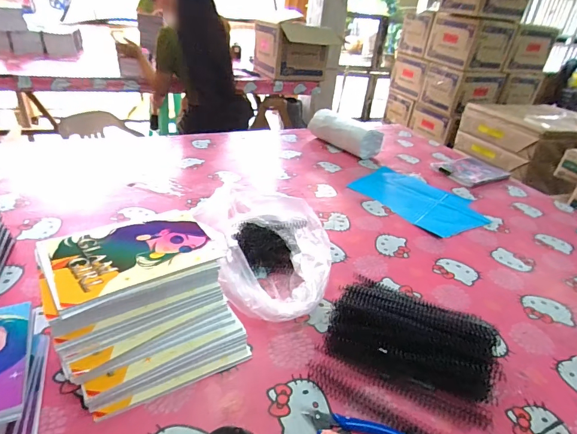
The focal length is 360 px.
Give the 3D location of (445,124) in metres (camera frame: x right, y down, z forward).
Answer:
(1.086, -0.635, 2.508)

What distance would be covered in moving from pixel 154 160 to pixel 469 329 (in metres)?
0.89

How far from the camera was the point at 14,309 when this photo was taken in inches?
17.53

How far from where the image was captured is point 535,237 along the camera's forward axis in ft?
2.82

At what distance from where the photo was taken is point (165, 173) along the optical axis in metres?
0.96

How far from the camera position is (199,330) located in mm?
481

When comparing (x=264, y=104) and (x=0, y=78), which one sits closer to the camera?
(x=0, y=78)

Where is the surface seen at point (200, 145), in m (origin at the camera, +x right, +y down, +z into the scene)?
(-0.280, -0.228, 1.157)

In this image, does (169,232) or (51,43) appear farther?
(51,43)

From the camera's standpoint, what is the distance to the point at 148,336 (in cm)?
45.0

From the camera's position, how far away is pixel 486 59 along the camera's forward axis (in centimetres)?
224.5

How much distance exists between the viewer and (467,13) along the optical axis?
7.062ft

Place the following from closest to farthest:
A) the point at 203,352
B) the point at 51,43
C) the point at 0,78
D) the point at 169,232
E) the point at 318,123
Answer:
the point at 203,352 < the point at 169,232 < the point at 318,123 < the point at 0,78 < the point at 51,43

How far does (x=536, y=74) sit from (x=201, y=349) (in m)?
2.77

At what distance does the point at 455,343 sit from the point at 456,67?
2302 mm

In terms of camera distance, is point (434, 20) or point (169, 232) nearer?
point (169, 232)

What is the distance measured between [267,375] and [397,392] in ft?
0.57

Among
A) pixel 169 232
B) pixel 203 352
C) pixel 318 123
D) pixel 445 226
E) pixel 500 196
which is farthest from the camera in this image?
pixel 318 123

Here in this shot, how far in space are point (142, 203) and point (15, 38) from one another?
204.3cm

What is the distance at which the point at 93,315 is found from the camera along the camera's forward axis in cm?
41.4

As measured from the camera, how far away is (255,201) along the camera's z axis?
74.3 centimetres

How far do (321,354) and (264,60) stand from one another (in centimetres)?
199.0

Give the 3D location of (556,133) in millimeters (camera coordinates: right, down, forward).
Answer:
(1610, -501, 2177)
